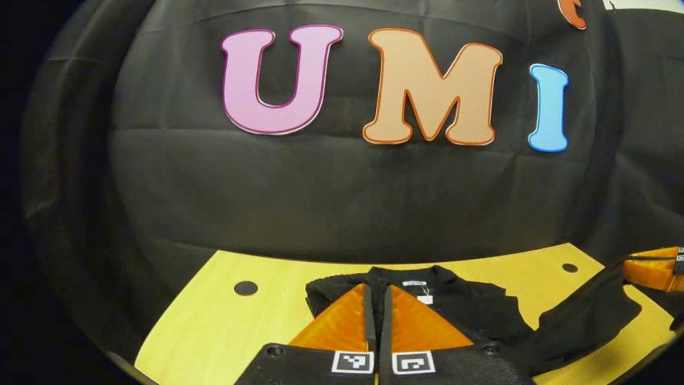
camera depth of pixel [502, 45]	39 cm
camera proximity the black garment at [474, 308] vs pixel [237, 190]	the black garment at [474, 308]
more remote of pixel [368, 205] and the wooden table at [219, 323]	pixel [368, 205]
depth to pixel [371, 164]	54 cm
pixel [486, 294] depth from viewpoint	40 cm
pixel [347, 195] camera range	57 cm
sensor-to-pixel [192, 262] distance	64 cm
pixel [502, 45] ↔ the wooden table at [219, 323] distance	90 cm
